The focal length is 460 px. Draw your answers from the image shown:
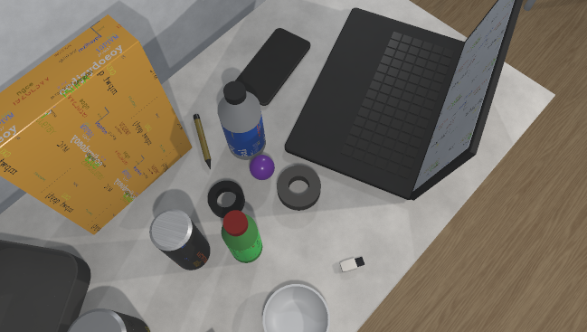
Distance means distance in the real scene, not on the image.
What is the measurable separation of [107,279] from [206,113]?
0.304 meters

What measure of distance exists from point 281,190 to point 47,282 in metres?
0.367

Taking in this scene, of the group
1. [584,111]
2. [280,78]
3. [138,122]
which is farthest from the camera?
[584,111]

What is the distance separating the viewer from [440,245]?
153.5 cm

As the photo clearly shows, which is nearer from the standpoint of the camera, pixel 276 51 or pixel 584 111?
pixel 276 51

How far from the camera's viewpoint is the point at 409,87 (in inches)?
30.86

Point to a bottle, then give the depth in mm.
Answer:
[241,121], 642 mm

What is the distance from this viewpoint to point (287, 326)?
2.120ft

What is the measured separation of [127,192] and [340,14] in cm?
49.9

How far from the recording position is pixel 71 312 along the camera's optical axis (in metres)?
0.639

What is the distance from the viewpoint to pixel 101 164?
1.974 feet

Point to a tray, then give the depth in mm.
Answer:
(12, 306), 663 mm

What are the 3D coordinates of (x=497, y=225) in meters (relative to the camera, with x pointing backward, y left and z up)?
(-1.558, -0.677, -0.198)

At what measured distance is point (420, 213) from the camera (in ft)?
2.330

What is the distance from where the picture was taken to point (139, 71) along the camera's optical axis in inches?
21.25

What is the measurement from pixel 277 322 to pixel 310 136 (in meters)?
0.289

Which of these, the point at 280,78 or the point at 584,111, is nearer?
the point at 280,78

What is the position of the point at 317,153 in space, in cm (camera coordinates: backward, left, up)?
(-73.9, -3.7, 2.0)

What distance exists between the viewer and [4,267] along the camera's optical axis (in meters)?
0.685
